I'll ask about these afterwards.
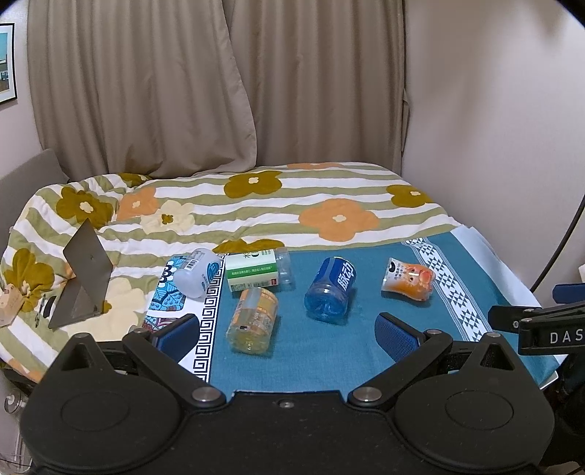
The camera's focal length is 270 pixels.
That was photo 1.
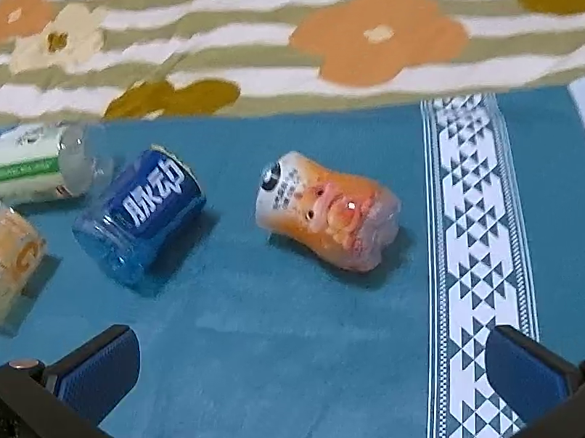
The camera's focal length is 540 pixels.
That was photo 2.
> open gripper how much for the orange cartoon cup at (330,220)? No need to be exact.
About 54 millimetres.
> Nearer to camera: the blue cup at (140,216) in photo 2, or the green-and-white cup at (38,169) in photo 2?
The blue cup.
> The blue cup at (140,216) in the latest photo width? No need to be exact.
About 58 millimetres.
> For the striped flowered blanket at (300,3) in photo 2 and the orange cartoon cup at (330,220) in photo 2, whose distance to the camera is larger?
The striped flowered blanket.
